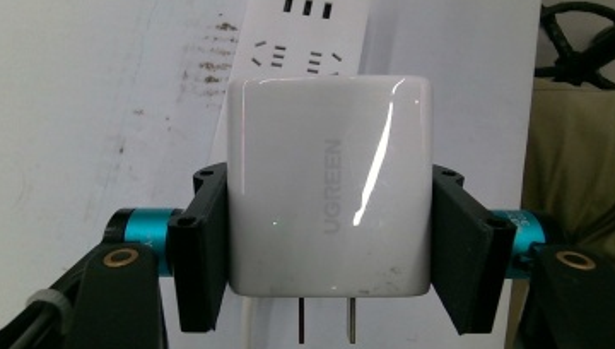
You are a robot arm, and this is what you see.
Query: Please tell me the depth of pixel (554, 279) as seen from the camera.
A) 101 mm
B) 66 mm
Result: B
Query: From the camera, how far is pixel (438, 7)?
A) 68 mm
B) 143 mm
C) 299 mm
D) 628 mm
Result: C
Query: How much distance separates the camera from pixel (250, 137)?
A) 30 mm
B) 92 mm
C) 64 mm
D) 44 mm
Result: B
Query: Could you estimate how far pixel (115, 272) is from the camera?
A) 18 mm
B) 42 mm
C) 65 mm
D) 27 mm
Result: C
Query: I'd like the distance from the camera to pixel (117, 207).
A) 2139 mm
B) 264 mm
C) 1066 mm
D) 531 mm
Result: B
